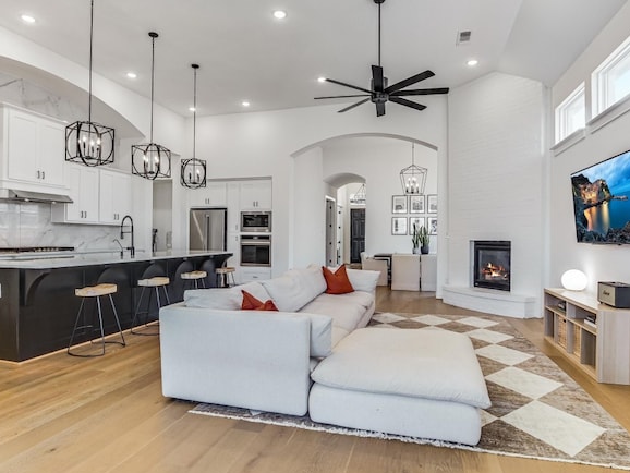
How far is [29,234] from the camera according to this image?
5.93m

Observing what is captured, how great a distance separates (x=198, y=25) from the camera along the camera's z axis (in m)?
4.68

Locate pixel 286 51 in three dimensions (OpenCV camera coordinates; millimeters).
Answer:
(-397, -2538, 5358)

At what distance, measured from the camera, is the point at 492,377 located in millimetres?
3191

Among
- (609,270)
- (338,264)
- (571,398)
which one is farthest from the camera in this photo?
(338,264)

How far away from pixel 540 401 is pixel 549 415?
226 millimetres

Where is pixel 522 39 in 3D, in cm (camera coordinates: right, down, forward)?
(256, -243, 482)

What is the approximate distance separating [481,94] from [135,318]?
6068 millimetres

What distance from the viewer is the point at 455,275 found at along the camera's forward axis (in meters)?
6.66

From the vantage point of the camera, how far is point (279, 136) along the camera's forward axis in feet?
25.4

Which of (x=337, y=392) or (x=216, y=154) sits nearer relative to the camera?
(x=337, y=392)

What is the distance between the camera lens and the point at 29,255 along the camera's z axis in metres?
5.31

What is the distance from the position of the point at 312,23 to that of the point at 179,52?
6.53 ft

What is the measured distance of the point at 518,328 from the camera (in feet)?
16.1

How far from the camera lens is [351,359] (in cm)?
243

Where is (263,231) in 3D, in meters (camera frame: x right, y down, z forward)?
(-1.03, -0.10, 7.78)

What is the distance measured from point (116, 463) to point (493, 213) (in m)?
5.78

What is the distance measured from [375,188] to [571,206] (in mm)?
6322

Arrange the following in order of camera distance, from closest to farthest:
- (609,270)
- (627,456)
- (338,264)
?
(627,456) → (609,270) → (338,264)

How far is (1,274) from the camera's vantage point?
3.59 metres

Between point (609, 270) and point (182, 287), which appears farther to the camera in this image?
point (182, 287)

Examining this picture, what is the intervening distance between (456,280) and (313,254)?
3.47 metres

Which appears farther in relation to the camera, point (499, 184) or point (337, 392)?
point (499, 184)
